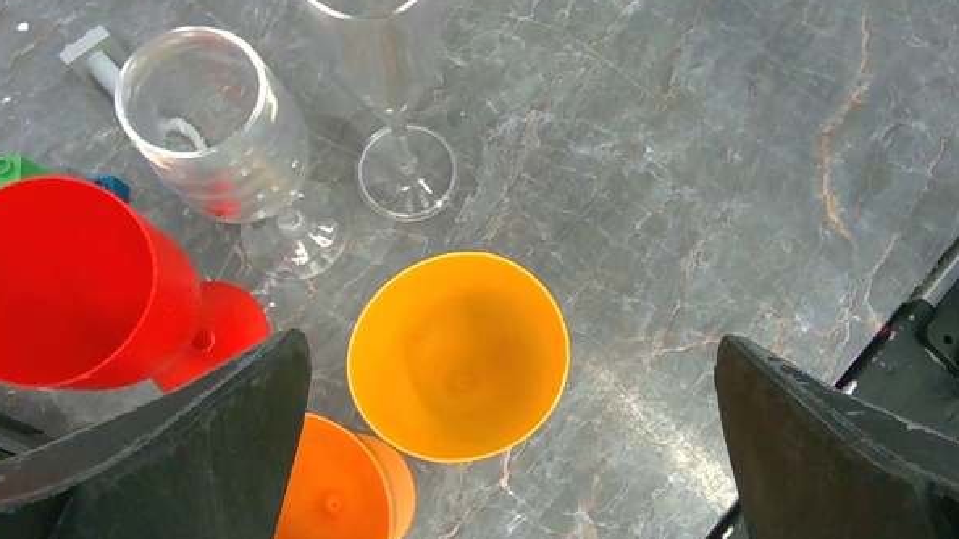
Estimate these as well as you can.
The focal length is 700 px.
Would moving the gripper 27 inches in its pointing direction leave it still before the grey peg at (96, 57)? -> no
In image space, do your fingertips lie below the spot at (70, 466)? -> no
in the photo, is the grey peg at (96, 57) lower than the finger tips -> no
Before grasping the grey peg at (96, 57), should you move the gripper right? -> no
